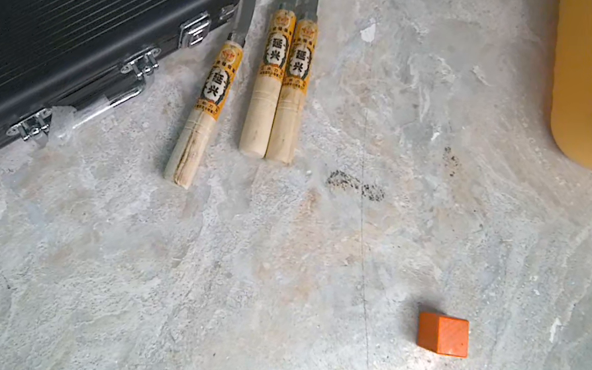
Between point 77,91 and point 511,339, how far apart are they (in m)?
0.437

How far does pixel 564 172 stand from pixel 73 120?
1.553 ft

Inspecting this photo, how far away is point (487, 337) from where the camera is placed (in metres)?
0.447

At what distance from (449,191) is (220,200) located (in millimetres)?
221

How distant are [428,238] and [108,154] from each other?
0.299 m

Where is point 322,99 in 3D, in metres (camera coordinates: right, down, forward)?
(0.022, -0.075, 0.422)

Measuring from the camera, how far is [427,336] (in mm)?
414

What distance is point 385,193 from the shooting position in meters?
0.431

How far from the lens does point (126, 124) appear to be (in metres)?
0.365

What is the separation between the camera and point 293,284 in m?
0.396

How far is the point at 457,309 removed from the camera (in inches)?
17.36

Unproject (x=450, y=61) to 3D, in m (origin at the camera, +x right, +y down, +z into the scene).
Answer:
(0.150, -0.116, 0.467)

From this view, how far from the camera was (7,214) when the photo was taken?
1.086 ft

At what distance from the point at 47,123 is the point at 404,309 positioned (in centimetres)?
33.8

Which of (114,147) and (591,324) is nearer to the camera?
(114,147)

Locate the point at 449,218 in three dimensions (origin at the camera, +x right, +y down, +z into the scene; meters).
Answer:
(0.140, 0.028, 0.448)

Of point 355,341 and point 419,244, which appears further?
point 419,244

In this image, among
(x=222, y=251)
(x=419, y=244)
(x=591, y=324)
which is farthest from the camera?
(x=591, y=324)

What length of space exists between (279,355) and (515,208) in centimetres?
26.7

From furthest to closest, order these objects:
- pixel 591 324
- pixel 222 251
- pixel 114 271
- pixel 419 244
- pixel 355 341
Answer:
pixel 591 324 → pixel 419 244 → pixel 355 341 → pixel 222 251 → pixel 114 271

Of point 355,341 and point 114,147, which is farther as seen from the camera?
point 355,341

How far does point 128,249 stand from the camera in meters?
0.357

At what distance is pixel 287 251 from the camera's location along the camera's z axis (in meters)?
0.398
